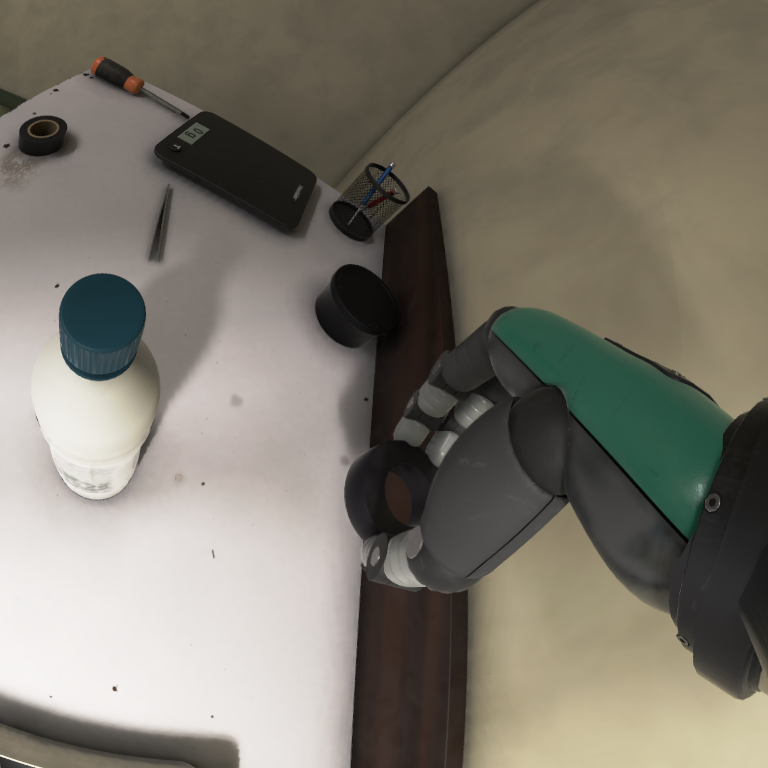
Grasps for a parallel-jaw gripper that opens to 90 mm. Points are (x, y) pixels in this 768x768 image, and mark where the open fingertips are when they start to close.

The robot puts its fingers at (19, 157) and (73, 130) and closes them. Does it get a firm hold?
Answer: Yes

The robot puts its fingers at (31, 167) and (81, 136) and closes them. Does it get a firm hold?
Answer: No

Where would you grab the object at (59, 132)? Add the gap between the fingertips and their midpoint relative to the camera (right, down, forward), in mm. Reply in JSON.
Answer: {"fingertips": [[10, 141], [72, 138]], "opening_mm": 82, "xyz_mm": [-389, -278, 239]}

